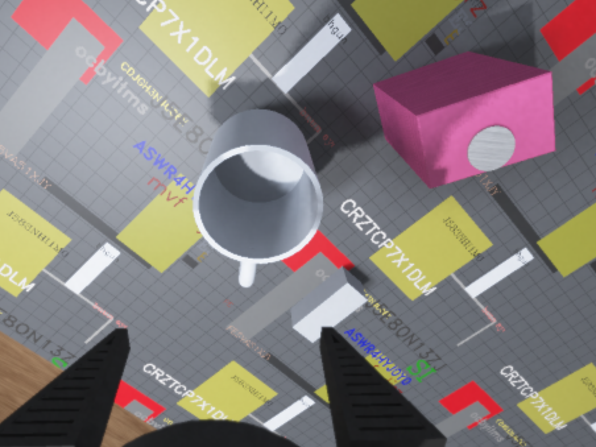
Query: What depth does the camera see the block at pixel x=327, y=303 at? [centimetres]
Result: 34.8
Query: is the box at pixel x=462, y=107 closer than 52 cm to the camera
Reply YES or NO.
Result: YES.
Query: how much farther is the mug at pixel x=257, y=191 compared to the coin at pixel x=491, y=148
[centimetres]
Result: 10.0
